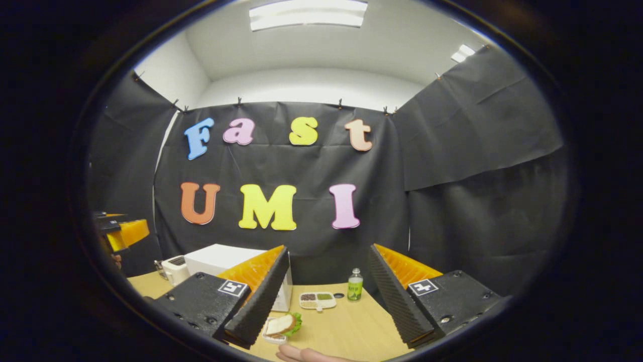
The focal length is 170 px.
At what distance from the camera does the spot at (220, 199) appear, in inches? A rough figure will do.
roughly 33 in
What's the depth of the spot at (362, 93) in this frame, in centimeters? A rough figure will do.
roughly 151 cm
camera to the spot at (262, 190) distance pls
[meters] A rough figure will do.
roughly 0.91 m
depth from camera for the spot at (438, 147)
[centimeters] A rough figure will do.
roughly 68 cm
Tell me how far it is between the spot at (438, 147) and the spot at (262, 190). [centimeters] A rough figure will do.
roughly 103 cm
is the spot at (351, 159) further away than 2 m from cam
no
